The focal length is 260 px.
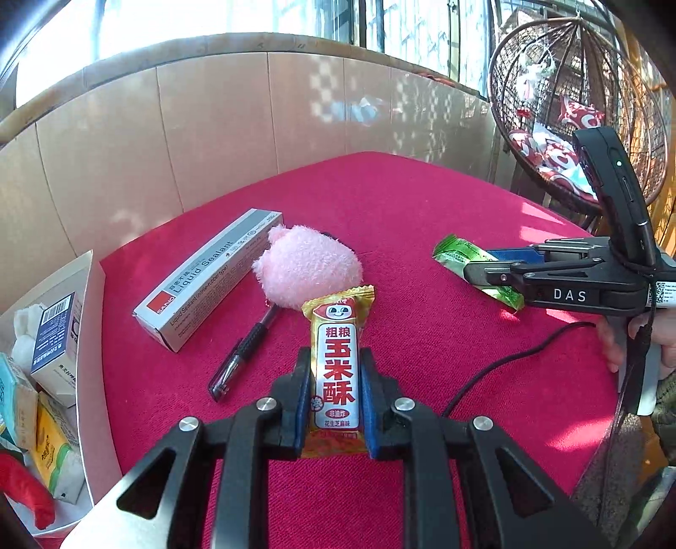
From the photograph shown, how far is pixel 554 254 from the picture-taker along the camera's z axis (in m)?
0.157

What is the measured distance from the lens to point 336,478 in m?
0.109

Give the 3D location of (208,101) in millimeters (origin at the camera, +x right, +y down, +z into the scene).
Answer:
(-195, -286, 293)

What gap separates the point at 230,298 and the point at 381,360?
5.31 inches

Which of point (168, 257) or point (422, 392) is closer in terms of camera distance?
point (422, 392)

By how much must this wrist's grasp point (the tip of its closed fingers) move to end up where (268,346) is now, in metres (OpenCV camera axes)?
(-0.046, 0.008, 0.045)

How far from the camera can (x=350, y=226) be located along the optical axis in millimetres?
295

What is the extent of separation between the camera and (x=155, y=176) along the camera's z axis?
0.968ft

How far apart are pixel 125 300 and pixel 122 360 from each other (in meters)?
0.083

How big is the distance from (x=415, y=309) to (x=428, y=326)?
1.9 centimetres

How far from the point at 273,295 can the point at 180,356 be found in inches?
3.44

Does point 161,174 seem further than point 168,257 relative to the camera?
Yes

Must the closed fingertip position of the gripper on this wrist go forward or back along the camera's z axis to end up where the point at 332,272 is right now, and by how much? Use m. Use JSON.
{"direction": "forward", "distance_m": 0.042}

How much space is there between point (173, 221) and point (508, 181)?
7.191ft

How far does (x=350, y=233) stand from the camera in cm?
28.4

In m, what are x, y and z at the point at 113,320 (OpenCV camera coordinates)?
(-0.222, 0.034, 0.189)

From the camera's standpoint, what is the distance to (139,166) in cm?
26.6

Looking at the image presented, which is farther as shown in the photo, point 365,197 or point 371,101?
point 371,101

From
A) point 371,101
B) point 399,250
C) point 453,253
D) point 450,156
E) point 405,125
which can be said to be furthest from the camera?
point 450,156

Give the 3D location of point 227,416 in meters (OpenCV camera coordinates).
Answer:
(-0.066, 0.080, 0.136)

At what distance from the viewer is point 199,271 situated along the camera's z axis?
7.64 inches

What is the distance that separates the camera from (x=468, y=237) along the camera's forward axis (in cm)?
27.6

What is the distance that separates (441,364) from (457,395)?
1.04 inches

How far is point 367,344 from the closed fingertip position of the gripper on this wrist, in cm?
5.1

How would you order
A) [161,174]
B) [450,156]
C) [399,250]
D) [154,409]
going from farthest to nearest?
[450,156]
[161,174]
[399,250]
[154,409]

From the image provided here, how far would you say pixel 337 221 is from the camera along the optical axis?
305 mm

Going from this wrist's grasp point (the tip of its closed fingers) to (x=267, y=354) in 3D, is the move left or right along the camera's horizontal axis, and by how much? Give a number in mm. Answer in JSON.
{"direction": "left", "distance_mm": 46}
